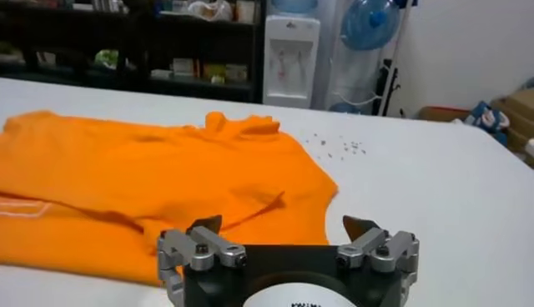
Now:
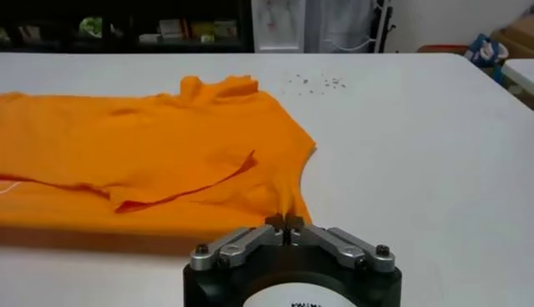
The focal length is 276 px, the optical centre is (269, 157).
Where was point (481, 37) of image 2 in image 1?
[482, 104]
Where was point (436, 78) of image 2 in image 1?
[460, 151]
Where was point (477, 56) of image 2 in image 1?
[479, 121]
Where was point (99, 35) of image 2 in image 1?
[113, 67]
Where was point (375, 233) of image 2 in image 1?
out of view
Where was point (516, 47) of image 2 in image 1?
[516, 118]
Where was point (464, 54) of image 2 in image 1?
[466, 119]
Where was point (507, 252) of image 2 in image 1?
out of view
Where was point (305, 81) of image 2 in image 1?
[323, 142]
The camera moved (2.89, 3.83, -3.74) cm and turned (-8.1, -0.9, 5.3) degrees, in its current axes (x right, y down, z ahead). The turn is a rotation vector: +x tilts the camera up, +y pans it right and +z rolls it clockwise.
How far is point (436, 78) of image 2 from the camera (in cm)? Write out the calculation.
In image 1: (460, 151)
Lens distortion: small
Corrected for the turn = (460, 151) rotated by (8.1, 0.9, -5.3) degrees = (467, 93)
Disparity in x = 467 - 436 = 31 px
Pixels from centre = 467 - 269 = 198 px
Depth = (focal length * move right - pixels from centre * move ahead) / disparity = (276 * 2.89 - 198 * (-3.74)) / 31 = (797.64 - (-740.52)) / 31 = 1538.16 / 31 = 49.6 cm
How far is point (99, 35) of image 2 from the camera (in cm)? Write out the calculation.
In image 1: (113, 67)
Lens distortion: small
Corrected for the turn = (113, 67) rotated by (8.1, 0.9, -5.3) degrees = (101, 38)
Disparity in y = 38 - 35 = 3 px, too small to triangulate
Estimated depth ~ 174.5 cm
